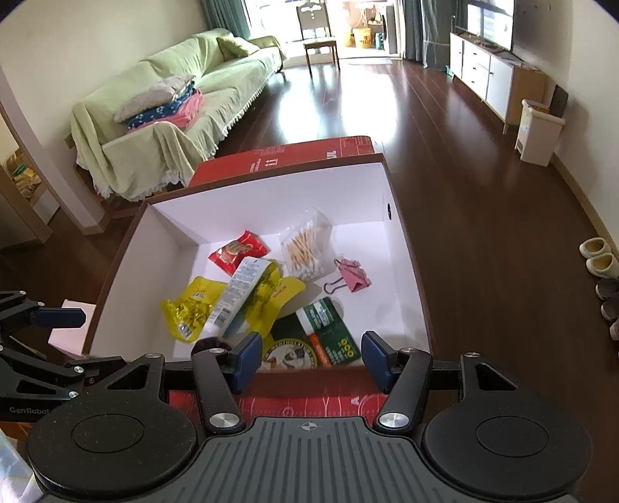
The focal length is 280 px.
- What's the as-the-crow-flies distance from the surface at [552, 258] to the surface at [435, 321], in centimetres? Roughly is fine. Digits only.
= 75
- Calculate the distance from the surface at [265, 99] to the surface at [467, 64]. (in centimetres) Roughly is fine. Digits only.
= 203
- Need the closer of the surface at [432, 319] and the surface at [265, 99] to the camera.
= surface at [432, 319]
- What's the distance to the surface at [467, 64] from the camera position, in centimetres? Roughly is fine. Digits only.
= 188
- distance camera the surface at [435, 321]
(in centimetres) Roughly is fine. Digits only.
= 101
